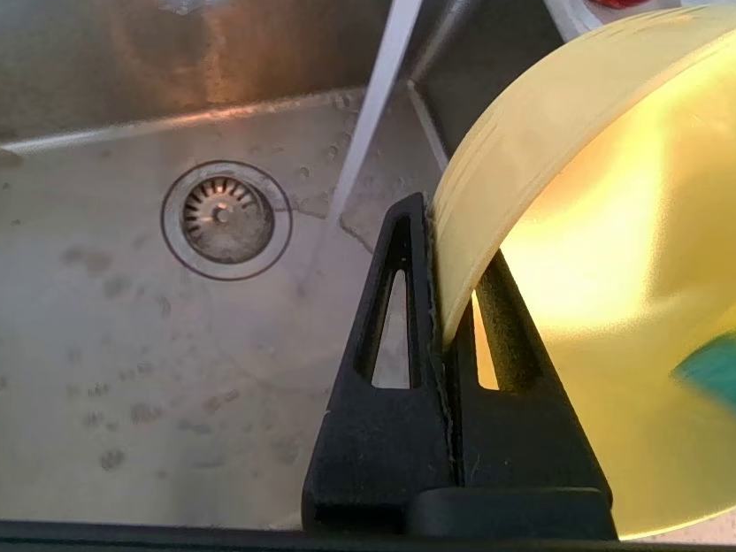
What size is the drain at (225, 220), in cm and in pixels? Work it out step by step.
Physical span: about 11.8 cm
Endpoints: (162, 220), (290, 220)
Span in pixels = 290 - 162 = 128 px
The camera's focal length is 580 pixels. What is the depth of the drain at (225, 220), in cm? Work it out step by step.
Depth = focal length * physical span / span in pixels = 580 * 11.8 / 128 = 53.5 cm
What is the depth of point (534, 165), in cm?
8.4
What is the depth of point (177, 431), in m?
0.471
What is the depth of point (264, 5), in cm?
46.9
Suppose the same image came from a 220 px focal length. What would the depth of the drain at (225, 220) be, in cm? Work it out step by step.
Depth = focal length * physical span / span in pixels = 220 * 11.8 / 128 = 20.3 cm
